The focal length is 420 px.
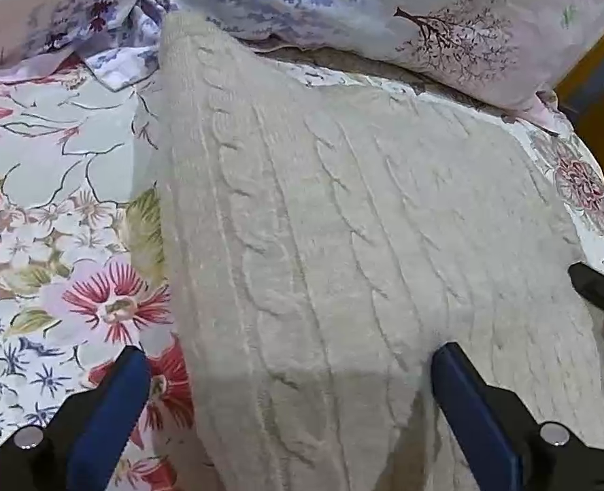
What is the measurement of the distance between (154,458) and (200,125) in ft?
0.367

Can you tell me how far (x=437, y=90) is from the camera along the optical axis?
339 millimetres

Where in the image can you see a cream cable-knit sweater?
(349, 242)

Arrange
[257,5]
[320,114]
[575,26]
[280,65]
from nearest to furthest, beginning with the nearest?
[320,114] → [257,5] → [280,65] → [575,26]

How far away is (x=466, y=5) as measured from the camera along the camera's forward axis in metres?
0.253

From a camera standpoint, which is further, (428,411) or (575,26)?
(575,26)

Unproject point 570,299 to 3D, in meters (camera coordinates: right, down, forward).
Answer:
(0.152, 0.031, 0.200)

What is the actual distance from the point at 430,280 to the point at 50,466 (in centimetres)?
12.8

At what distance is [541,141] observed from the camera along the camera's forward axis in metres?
0.410

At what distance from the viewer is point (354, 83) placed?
280 mm

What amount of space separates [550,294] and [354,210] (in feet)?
0.420

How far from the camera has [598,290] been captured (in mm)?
199

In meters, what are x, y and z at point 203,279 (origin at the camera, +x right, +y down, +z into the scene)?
(-0.026, 0.009, 0.110)

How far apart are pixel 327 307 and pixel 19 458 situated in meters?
0.088

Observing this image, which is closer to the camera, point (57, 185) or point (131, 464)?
point (131, 464)

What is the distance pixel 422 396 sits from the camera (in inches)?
4.58

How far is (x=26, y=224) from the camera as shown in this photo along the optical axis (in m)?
0.132

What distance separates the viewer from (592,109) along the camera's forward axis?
1282 millimetres
